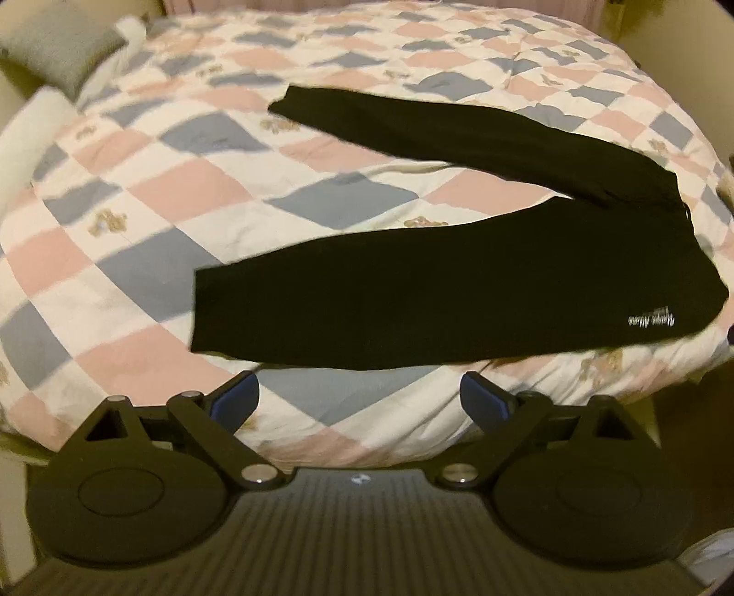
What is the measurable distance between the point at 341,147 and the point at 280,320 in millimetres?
344

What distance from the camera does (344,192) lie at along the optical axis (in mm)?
503

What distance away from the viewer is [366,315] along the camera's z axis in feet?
1.26

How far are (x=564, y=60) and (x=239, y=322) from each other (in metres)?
1.21

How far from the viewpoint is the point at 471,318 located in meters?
0.38

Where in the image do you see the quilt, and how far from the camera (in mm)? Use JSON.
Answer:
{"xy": [183, 193], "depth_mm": 454}

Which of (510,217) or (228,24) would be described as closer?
(510,217)

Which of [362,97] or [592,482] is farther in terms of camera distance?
[362,97]

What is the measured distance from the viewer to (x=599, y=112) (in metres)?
0.63

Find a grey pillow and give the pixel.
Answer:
(59, 50)

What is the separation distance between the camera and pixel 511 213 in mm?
444

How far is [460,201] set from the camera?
49.4 cm

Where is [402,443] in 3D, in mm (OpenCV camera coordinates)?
(44, 162, 344)

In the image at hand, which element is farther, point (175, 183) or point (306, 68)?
point (306, 68)

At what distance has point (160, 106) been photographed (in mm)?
548

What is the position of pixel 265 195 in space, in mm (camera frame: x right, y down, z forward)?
(-147, -148, 493)

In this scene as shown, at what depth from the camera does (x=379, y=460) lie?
34.6 cm

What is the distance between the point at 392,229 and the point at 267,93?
465mm

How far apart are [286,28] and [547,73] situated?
32.63 inches
